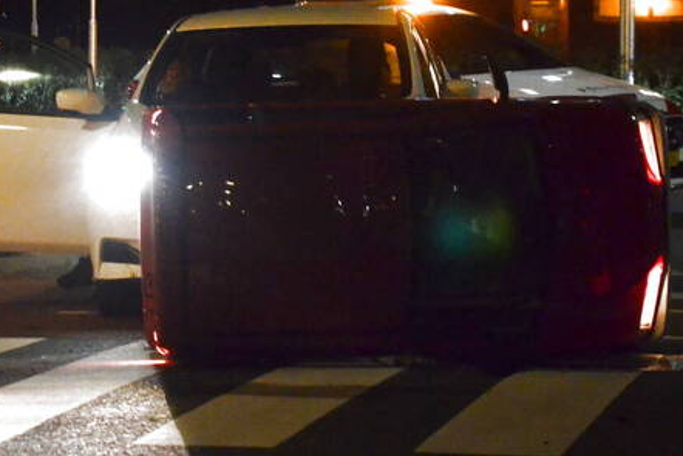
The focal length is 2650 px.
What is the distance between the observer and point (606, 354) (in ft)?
33.4

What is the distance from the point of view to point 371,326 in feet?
31.5

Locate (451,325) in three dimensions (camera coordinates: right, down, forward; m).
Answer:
(0.40, 0.35, 9.64)

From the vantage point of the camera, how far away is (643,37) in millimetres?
53129

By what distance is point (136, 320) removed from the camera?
1409cm

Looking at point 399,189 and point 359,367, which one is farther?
point 359,367

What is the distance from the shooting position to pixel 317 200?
9486 millimetres

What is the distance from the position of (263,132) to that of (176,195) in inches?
15.5

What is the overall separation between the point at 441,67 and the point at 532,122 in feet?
16.5

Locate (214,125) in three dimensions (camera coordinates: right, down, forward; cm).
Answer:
(-46, -37, 953)

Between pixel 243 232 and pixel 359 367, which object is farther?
pixel 359 367

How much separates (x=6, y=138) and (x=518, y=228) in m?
5.99

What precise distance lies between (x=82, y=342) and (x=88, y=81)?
3.04 meters

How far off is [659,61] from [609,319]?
26.8 metres

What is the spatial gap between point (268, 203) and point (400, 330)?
676mm

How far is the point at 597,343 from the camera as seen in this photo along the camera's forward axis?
9857 millimetres

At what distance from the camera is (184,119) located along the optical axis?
9.61 meters

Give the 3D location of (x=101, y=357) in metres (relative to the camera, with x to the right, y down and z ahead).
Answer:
(-1.13, 0.61, 12.46)

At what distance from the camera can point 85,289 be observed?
16.0 meters

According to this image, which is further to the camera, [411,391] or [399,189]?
[411,391]

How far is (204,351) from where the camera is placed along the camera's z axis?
9.84 meters
